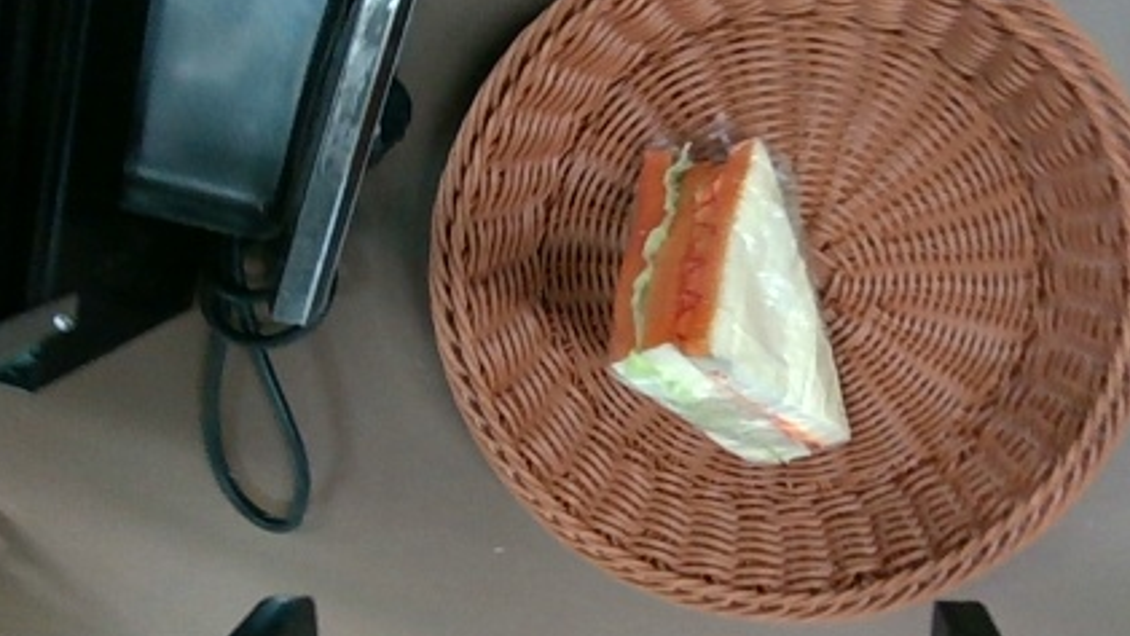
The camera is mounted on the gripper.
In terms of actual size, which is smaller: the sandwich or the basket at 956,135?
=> sandwich
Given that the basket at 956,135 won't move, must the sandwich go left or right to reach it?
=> right
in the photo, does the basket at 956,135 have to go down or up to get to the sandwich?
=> down
